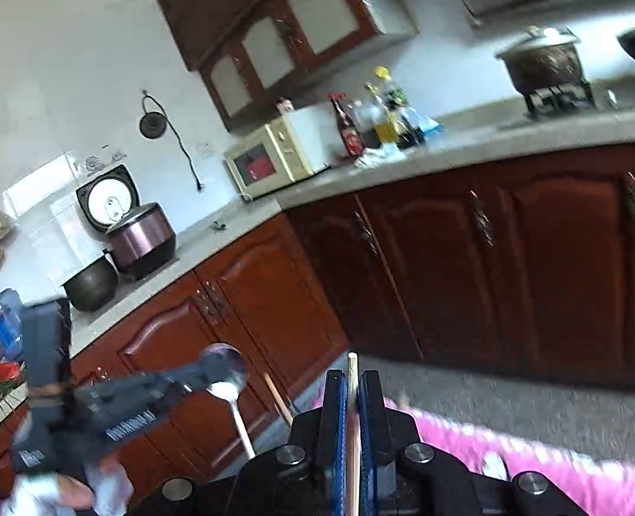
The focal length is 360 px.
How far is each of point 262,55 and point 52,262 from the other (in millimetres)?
1298

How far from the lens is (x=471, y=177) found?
82.3 centimetres

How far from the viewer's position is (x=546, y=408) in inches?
35.38

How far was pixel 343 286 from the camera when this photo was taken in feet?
4.677

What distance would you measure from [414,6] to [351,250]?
101.4 centimetres

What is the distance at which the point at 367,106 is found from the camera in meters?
1.297

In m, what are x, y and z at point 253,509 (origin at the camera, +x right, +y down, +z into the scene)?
(-0.013, 0.048, 0.057)

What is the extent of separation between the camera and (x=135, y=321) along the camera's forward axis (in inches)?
41.51

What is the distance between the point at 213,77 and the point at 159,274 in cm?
118.6

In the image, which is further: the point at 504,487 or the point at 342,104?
the point at 342,104

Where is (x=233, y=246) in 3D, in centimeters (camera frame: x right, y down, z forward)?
(-30.4, -4.5, 129.0)

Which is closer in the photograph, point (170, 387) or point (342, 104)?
point (170, 387)

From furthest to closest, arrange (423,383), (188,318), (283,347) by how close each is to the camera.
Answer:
(283,347)
(423,383)
(188,318)

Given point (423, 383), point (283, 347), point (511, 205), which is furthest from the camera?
point (283, 347)

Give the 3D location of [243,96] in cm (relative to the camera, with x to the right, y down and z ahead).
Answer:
(-37.5, -80.0, 165.6)

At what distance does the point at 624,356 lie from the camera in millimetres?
702

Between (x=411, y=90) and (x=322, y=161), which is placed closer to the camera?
(x=411, y=90)

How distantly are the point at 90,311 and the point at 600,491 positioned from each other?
1.431 m

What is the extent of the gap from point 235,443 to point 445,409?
79.4cm

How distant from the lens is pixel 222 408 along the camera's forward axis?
123.1 cm

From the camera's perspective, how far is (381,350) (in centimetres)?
148.6

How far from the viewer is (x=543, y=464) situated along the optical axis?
0.910ft

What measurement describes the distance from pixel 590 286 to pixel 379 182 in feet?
2.119
